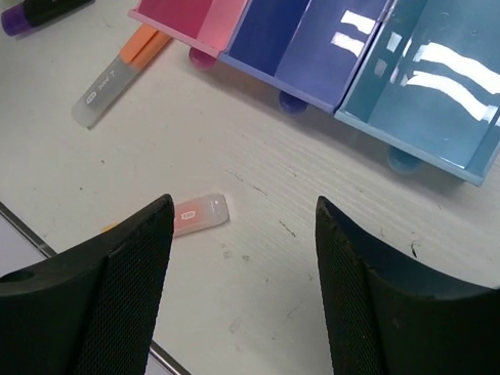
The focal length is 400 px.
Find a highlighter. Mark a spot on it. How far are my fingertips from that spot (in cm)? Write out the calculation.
Where the fingertips would meet: pixel (243, 204), depth: about 14.9 cm
Highlighter: pixel (148, 41), depth: about 32.0 cm
Forward = object depth - fingertip depth = 32.0 - 14.9 = 17.1 cm
Right of the fingertips: about -8.3 cm
Down from the fingertips: about -11.1 cm
Straight-line distance = sqrt(forward^2 + right^2 + down^2) = sqrt(17.1^2 + (-8.3)^2 + (-11.1)^2) = 22.0 cm
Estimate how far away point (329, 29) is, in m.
0.276
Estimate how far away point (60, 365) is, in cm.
6.6
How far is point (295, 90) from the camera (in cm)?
21.1
